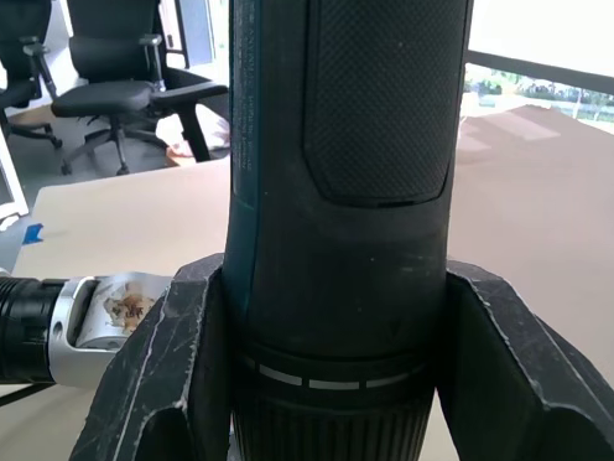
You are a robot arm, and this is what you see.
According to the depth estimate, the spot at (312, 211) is 67 mm from the camera.
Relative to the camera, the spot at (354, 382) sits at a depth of 76 mm.
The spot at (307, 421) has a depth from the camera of 78 mm.
